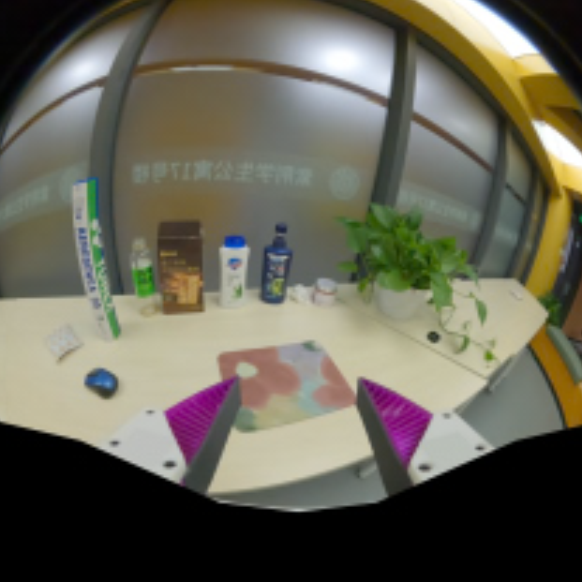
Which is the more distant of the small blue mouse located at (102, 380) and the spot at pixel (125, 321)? The spot at pixel (125, 321)
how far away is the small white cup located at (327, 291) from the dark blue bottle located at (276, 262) 18.1 cm
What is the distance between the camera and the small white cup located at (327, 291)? 74.2 cm
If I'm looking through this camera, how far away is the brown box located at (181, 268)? 57.0 cm
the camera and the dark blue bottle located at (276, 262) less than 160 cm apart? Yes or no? Yes
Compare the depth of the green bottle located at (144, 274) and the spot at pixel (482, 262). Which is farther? The spot at pixel (482, 262)
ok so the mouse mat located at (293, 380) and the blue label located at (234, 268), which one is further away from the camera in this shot The blue label
